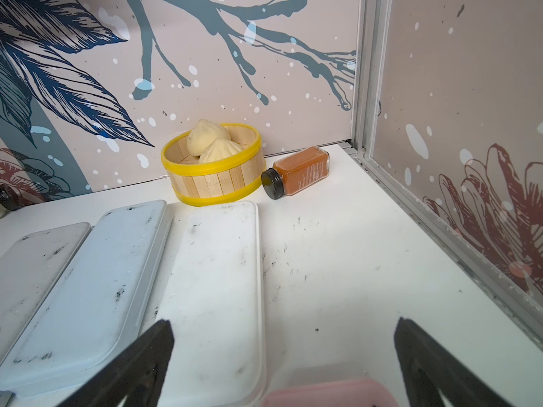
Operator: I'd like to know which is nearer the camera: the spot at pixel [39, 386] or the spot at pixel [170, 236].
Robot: The spot at pixel [39, 386]
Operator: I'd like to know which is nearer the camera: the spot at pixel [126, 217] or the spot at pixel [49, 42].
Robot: The spot at pixel [126, 217]
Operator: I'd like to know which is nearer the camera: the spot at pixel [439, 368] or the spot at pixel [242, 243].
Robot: The spot at pixel [439, 368]
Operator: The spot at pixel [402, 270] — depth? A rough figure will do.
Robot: ~23 cm
